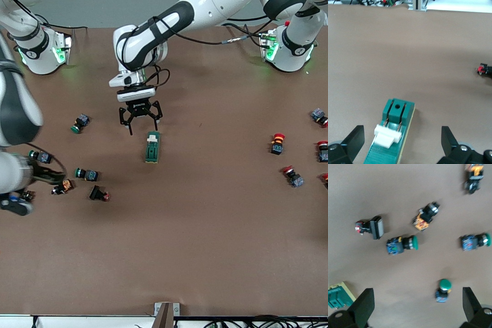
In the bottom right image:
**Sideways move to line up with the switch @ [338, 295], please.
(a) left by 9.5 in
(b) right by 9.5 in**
a

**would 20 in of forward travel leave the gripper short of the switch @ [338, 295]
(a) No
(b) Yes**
a

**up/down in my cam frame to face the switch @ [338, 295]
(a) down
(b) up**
a

